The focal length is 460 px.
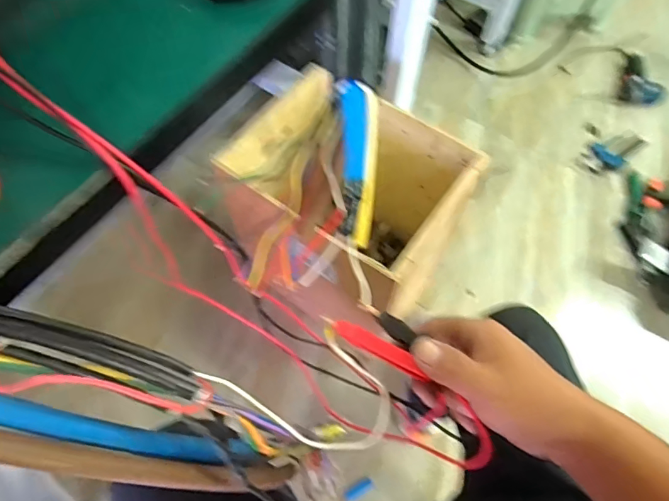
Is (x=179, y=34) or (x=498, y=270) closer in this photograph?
(x=179, y=34)

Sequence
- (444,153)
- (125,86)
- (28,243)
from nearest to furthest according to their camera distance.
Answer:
(28,243)
(125,86)
(444,153)

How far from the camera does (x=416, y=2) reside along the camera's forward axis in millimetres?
809

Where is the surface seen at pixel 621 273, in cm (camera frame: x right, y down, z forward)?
(74.1, 5.8, 121.2)

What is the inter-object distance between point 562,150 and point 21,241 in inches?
57.25

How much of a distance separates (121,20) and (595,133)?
1.456 m

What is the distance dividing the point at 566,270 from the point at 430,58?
0.836m

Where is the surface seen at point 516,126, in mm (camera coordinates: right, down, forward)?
(575, -392, 1465)

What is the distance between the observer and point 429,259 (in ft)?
3.934

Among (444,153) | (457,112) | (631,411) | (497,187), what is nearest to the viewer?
(444,153)

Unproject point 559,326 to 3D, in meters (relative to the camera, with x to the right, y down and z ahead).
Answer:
(0.584, 0.197, 1.220)

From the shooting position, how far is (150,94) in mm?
333

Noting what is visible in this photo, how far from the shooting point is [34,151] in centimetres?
30.9

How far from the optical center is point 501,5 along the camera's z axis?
4.832ft

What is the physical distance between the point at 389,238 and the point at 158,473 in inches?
33.95

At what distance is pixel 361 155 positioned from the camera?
1.123 feet

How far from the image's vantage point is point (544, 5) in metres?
1.545

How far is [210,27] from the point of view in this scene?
0.373 metres

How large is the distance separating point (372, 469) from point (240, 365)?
357 mm

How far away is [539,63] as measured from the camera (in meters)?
1.445

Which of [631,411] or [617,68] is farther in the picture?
[617,68]

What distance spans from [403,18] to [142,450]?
80.2cm
